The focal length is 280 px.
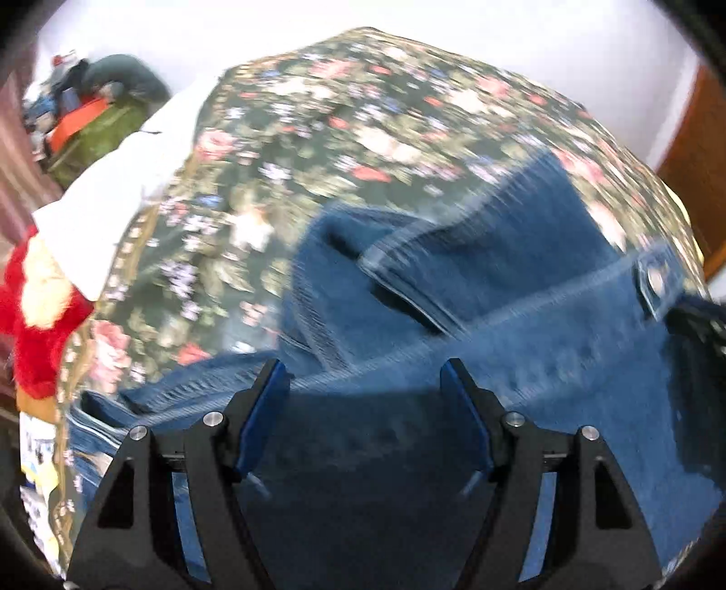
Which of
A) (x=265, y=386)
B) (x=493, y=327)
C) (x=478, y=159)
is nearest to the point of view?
(x=265, y=386)

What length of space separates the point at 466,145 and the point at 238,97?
1.025ft

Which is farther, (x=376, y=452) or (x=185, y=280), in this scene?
(x=185, y=280)

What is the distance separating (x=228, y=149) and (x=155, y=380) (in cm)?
23.9

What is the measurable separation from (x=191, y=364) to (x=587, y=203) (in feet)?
0.95

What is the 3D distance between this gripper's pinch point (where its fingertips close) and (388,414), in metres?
0.03

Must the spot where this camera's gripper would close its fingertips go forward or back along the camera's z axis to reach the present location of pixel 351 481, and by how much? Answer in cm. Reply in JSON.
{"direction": "back", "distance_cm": 3.0}

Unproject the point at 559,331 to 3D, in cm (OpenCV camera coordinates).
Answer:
(9.5, 2.0, 11.1)

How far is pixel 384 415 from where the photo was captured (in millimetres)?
113

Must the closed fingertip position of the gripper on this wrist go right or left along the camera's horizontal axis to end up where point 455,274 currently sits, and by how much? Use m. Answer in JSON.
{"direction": "right", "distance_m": 0.044}

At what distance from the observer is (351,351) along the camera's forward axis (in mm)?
130

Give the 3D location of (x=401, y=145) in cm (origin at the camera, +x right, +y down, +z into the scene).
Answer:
(3.8, -15.2, 25.9)

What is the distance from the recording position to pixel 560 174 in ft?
0.33

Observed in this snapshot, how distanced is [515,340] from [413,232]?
7.1 centimetres

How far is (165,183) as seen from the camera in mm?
248

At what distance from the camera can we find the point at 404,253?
0.13 metres

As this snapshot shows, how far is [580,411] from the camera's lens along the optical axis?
103 millimetres

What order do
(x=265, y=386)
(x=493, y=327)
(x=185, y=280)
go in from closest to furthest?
(x=265, y=386)
(x=493, y=327)
(x=185, y=280)

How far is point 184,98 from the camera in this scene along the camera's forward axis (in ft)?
1.11

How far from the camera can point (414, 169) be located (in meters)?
0.20

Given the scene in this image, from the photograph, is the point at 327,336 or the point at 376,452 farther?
the point at 327,336

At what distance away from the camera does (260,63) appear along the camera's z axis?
1.150 feet

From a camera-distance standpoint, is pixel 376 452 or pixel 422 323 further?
pixel 422 323

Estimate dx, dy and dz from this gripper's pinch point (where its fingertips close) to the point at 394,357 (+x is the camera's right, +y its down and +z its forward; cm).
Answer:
(1.4, -0.4, -0.4)

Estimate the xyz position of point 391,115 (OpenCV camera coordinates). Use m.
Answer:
(0.033, -0.216, 0.291)

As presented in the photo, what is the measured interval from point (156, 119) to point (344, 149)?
40.4 cm

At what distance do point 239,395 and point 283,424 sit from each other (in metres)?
0.04
